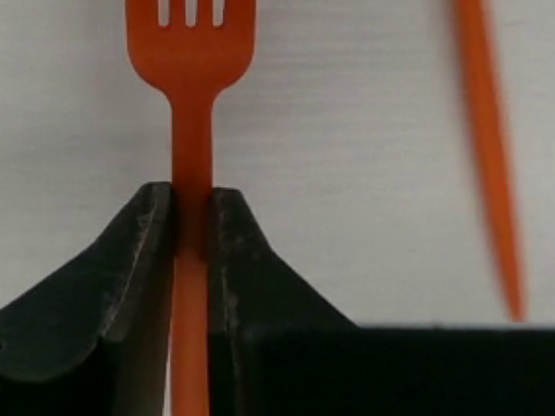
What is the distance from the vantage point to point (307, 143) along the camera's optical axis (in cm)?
17.2

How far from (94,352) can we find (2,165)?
0.090m

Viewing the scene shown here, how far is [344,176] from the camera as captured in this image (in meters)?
0.180

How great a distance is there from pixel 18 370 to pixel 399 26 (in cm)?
12.6

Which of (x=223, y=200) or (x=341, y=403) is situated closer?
(x=341, y=403)

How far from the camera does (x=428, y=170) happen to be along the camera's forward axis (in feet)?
0.611

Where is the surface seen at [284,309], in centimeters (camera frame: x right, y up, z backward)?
(0.1, -1.1, -8.7)

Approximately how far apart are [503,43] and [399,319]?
76 mm

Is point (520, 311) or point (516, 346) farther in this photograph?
point (520, 311)

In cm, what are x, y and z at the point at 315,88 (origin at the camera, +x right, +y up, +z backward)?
(0.8, 2.6, -16.6)

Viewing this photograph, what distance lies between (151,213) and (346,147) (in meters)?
0.063

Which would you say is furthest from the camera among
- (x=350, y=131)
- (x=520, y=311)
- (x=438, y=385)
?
(x=520, y=311)

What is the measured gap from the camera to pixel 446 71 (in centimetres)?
17.4

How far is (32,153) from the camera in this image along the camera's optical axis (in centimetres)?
15.3

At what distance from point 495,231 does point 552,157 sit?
0.92 inches

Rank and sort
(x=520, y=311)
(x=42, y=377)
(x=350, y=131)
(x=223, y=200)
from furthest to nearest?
(x=520, y=311) > (x=350, y=131) > (x=223, y=200) > (x=42, y=377)

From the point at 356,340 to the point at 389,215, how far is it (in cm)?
15.6

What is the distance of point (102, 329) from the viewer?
0.269 feet

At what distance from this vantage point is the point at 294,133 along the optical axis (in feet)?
0.556

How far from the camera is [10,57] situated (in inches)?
5.60

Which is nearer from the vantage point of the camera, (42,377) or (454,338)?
(454,338)

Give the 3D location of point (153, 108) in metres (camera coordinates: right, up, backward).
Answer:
(-0.026, 0.021, -0.156)

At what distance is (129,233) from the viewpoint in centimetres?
11.4
